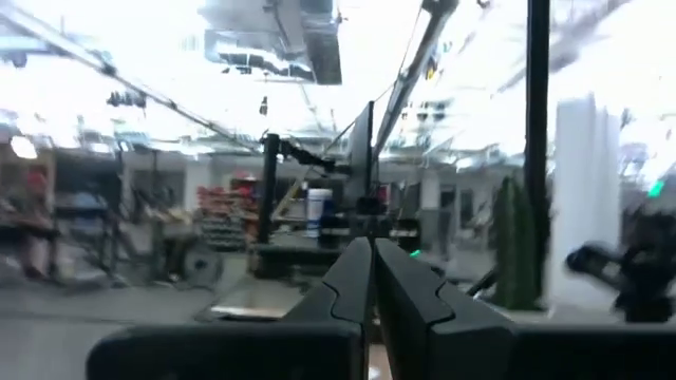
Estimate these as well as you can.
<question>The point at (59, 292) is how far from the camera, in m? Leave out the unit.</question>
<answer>2.992</answer>
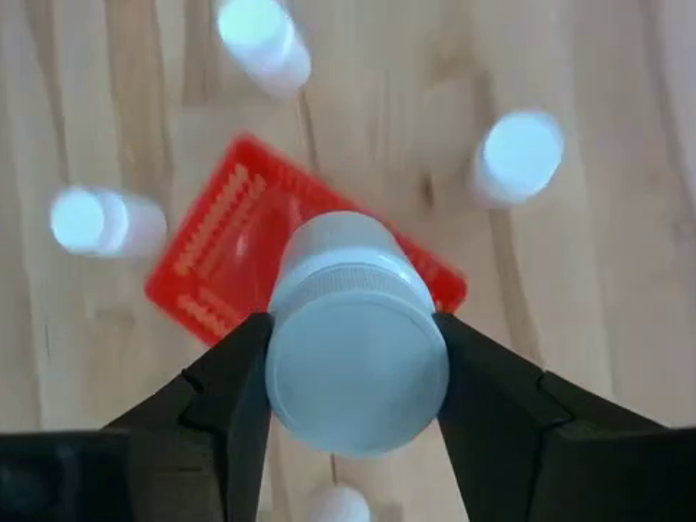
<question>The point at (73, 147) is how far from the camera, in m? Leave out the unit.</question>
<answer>0.339</answer>
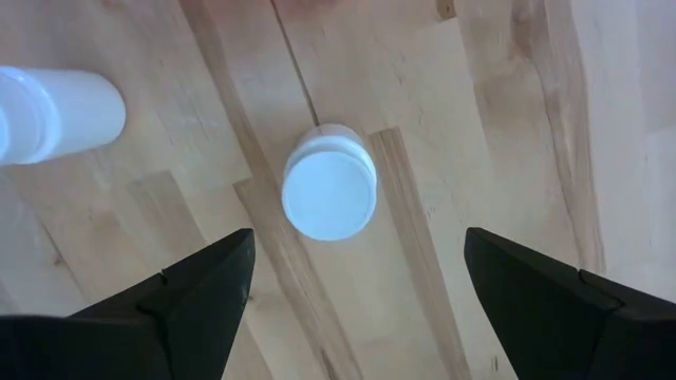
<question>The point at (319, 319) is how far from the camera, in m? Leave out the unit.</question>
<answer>0.225</answer>
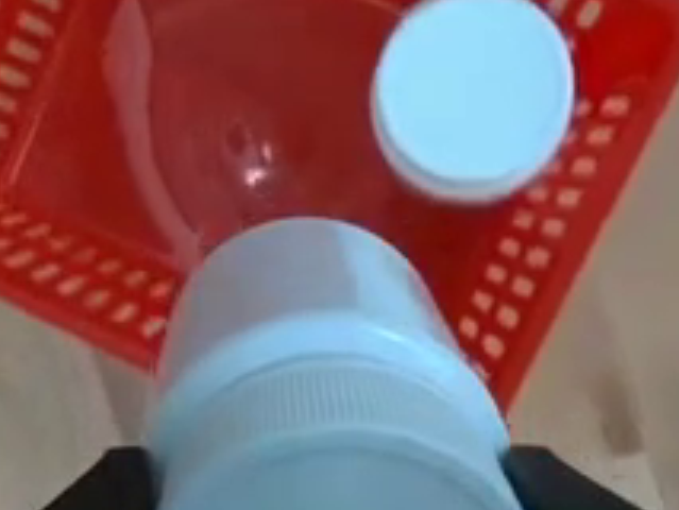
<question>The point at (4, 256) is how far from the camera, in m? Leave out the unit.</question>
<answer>0.233</answer>
